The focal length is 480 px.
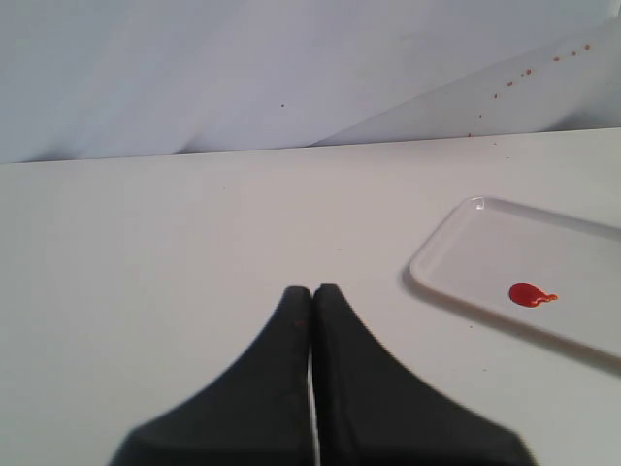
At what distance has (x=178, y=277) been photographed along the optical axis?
45.0 cm

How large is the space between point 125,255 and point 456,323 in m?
0.322

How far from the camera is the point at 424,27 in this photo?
63.2cm

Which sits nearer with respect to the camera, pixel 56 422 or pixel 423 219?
pixel 56 422

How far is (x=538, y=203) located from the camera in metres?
0.546

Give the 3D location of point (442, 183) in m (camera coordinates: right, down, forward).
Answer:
(0.166, -0.036, 0.596)

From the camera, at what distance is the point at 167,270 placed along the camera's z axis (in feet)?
1.506

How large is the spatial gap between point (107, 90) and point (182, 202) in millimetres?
197

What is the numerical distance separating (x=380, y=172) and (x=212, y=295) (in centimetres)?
30.1

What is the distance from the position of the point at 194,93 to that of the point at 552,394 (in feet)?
1.767

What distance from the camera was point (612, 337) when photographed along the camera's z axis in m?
0.362

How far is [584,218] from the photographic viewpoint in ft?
1.619

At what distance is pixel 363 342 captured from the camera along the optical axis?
0.091 m

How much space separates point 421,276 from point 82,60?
1.620 feet

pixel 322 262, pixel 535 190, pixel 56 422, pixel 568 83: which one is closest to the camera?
pixel 56 422

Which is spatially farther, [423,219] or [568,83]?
[568,83]

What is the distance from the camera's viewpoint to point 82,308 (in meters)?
0.417

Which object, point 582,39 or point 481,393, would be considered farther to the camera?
point 582,39

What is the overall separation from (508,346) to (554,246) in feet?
0.496

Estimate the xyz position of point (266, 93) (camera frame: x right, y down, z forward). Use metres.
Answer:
(-0.060, -0.163, 0.663)

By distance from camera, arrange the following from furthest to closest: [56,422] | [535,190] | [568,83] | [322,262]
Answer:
[568,83], [535,190], [322,262], [56,422]

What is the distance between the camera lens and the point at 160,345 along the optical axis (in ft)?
1.232

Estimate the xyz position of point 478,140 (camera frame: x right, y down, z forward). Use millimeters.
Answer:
(253, -106, 715)
